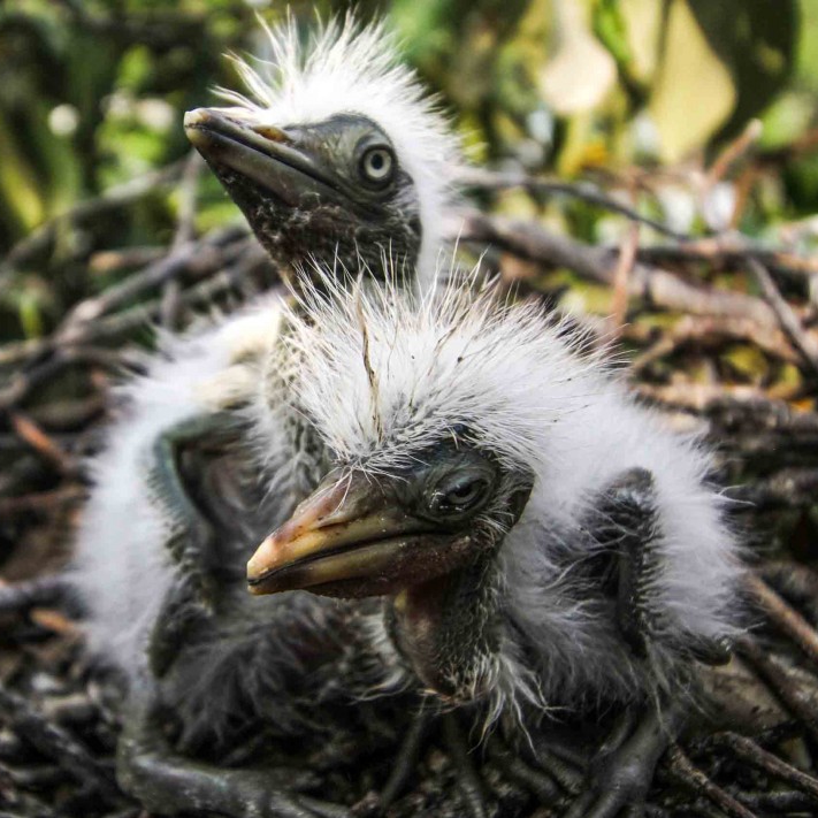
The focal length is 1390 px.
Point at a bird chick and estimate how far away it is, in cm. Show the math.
Pixel: (504, 514)
Endpoints: (299, 313), (683, 715)
Size in the image = √((683 − 299)² + (715 − 313)²) = 556 px
Real size ≈ 10.9 cm
Depth = focal length × real size ÷ size in the image = 1390 × 10.9 ÷ 556 = 27.2 cm
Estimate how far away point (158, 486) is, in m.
0.32
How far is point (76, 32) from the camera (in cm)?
46.9
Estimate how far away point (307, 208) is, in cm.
29.2
